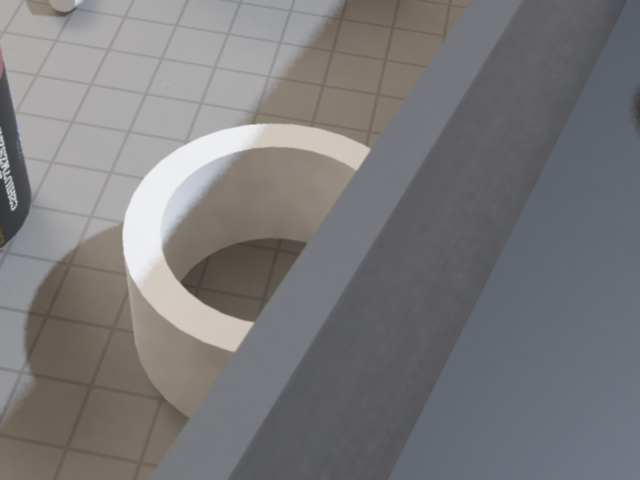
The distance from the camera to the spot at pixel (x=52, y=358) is 0.357 m.
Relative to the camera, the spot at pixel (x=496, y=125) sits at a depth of 0.255 m.
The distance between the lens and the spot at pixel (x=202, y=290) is 0.380 m.
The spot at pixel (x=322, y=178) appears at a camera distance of 0.369 m.
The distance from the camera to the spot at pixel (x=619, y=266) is 0.395 m.
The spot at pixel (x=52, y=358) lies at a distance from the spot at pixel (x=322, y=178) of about 0.111 m.
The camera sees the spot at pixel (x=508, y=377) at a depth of 0.359 m.
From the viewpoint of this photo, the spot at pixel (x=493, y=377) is 0.359 m away.
